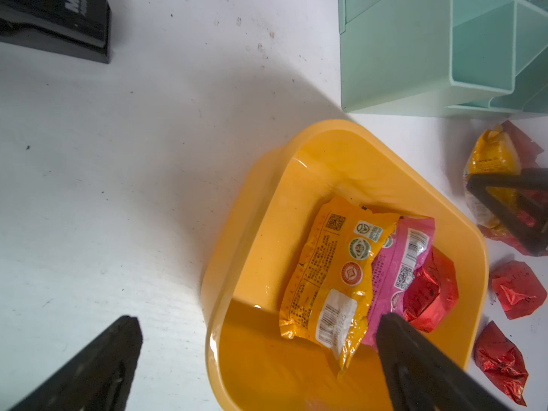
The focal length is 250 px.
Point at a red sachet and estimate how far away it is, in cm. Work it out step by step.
Location: (498, 357)
Opposite edges: (490, 380), (520, 353)
Size in pixels = √((520 − 490)² + (380 − 353)²) = 40 px
True size ≈ 5.1 cm
Distance = focal length × true size ÷ size in pixels = 250 × 5.1 ÷ 40 = 31.9 cm
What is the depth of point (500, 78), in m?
0.19
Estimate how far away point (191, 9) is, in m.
0.17
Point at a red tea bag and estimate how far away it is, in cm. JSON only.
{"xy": [431, 296], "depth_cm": 21.2}
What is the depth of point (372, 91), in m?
0.20
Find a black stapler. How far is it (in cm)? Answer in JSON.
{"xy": [33, 4], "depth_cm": 10.5}
